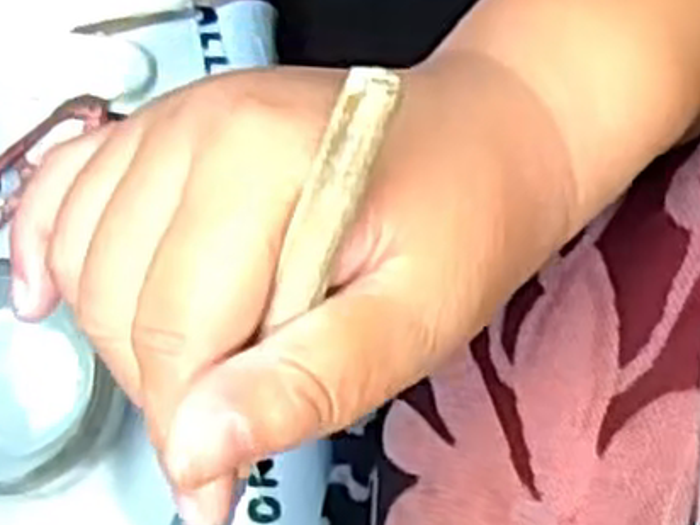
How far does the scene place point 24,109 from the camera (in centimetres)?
49.5

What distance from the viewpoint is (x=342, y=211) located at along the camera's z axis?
22.1 centimetres

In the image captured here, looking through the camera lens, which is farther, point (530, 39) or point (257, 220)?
point (530, 39)

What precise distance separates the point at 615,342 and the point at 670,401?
0.076ft

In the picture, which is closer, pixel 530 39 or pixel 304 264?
pixel 304 264

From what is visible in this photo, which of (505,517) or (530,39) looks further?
(505,517)

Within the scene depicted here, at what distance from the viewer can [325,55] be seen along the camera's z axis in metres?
0.588

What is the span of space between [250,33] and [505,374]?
0.242m

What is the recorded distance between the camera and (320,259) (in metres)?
0.226

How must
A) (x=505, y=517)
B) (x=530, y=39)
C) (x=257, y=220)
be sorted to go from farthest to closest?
(x=505, y=517) > (x=530, y=39) > (x=257, y=220)

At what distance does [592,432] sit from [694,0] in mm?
106

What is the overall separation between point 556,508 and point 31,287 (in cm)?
13.9

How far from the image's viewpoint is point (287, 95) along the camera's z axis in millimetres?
238

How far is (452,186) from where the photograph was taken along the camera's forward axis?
0.792ft

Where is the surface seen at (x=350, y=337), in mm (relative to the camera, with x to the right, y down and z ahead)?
(0, 14, 229)

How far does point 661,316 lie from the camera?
30.1cm

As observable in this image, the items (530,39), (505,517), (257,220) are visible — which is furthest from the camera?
(505,517)

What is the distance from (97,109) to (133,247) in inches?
10.59

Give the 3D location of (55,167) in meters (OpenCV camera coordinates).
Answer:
(-0.068, -0.022, 0.280)

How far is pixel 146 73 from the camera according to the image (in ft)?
1.644

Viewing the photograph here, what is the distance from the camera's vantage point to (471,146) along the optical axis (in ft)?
0.809

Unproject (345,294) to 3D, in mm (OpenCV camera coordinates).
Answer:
(-1, 6, 233)

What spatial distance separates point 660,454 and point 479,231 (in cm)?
8.3
